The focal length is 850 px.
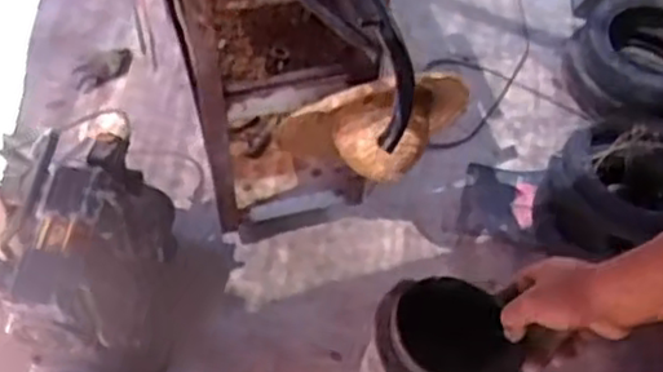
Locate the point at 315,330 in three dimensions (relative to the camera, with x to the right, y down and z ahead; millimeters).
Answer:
(-29, 310, 1852)

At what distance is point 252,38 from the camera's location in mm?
1632

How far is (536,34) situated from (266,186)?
1032 mm

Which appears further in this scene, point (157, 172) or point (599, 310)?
point (157, 172)

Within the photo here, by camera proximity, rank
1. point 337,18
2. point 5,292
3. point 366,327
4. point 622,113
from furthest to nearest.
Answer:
1. point 622,113
2. point 366,327
3. point 5,292
4. point 337,18

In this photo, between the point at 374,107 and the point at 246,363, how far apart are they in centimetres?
64.4

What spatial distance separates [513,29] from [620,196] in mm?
719

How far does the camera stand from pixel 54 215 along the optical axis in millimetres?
1549

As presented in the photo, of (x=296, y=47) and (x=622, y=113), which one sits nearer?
(x=296, y=47)

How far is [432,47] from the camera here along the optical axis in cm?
244.5

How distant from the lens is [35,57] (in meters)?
2.256

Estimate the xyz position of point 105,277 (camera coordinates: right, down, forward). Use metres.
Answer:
(-0.397, 0.163, 1.589)

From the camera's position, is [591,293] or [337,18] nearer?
[591,293]

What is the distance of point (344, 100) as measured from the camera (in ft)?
4.807

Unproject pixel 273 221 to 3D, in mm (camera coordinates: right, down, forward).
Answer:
(-126, 80, 1957)

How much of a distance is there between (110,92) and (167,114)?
0.185 m

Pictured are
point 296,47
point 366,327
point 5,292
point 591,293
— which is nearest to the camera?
point 591,293

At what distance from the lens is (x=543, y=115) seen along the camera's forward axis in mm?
2227

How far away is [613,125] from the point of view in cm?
202.4

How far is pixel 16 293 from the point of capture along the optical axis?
57.30 inches

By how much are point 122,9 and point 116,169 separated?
0.963m

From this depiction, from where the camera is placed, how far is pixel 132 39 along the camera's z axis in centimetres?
232.9

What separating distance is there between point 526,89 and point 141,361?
1239 millimetres
